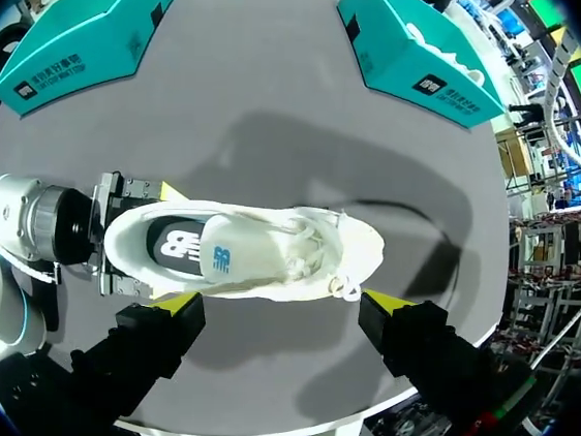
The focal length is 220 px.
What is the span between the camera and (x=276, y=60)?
28.9 centimetres

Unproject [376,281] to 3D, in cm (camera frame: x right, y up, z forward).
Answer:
(12.9, -9.4, 30.0)

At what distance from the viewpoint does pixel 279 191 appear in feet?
0.898

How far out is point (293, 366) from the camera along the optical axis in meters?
0.261

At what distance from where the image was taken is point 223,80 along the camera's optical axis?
26.6cm

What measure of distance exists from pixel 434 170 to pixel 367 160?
167mm

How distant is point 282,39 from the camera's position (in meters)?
0.296

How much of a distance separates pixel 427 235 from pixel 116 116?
0.543 meters

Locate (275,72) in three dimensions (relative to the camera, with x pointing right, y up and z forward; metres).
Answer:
(-0.021, 0.225, 0.286)

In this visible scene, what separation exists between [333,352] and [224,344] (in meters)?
0.157

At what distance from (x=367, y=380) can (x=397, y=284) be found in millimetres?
183

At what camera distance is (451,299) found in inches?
13.70

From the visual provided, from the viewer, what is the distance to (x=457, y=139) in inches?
15.28

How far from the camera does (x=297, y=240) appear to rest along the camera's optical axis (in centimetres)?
20.6

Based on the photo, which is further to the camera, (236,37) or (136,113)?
(236,37)

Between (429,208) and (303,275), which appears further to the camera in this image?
(429,208)

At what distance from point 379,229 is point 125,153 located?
1.242ft

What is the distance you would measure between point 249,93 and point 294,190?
15.6 centimetres

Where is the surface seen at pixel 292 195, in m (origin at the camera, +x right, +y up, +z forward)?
(0.002, 0.028, 0.277)

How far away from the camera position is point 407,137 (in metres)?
0.338

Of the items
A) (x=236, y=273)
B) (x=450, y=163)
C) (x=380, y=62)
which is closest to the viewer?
(x=236, y=273)

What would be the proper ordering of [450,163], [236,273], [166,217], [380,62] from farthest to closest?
[450,163]
[380,62]
[166,217]
[236,273]

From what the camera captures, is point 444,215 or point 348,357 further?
point 444,215
